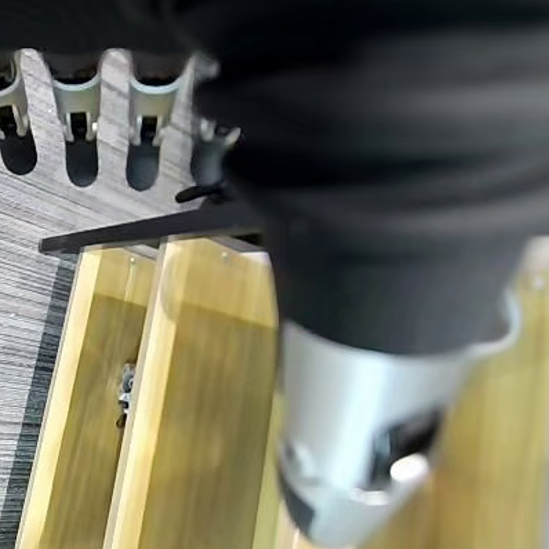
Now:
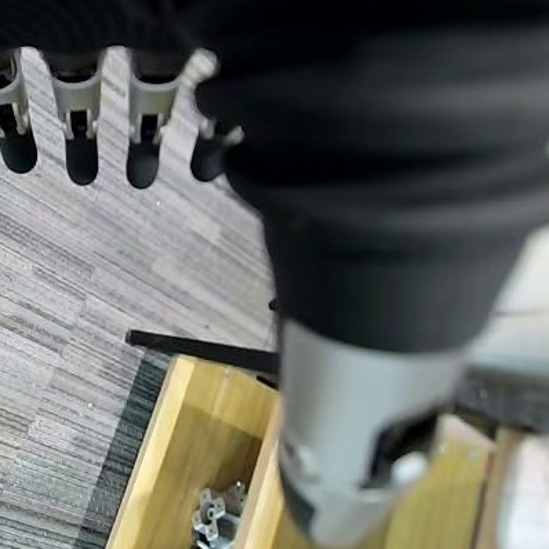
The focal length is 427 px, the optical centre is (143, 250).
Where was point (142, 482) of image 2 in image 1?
[64, 372]
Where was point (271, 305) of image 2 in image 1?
[178, 197]
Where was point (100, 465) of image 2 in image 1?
[32, 367]
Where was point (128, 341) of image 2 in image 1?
[41, 250]
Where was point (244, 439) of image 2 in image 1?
hidden
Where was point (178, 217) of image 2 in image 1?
hidden
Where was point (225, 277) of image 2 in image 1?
hidden
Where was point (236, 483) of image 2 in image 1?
hidden
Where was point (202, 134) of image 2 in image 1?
on the gripper
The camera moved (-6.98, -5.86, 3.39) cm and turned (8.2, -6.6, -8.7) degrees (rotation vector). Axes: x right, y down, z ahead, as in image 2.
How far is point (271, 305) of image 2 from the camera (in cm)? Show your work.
Match in image 1: (178, 197)
Lens distortion: small
Corrected for the turn = (178, 197) rotated by (-8.2, 6.6, 8.7) degrees = (231, 268)
Shift in x = 231 - 271 = -40 px
Pixels from centre = 231 - 143 = 88 px
Depth = (focal length × move right - pixels from centre × move ahead) / shift = (427 × (-6.98) - 88 × 3.39) / (-40) = (-2980.46 - 298.32) / (-40) = -3278.78 / (-40) = 82.0 cm
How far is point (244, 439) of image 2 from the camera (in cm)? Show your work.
Match in image 1: hidden, so can't triangulate
Estimated depth ≈ 62.9 cm
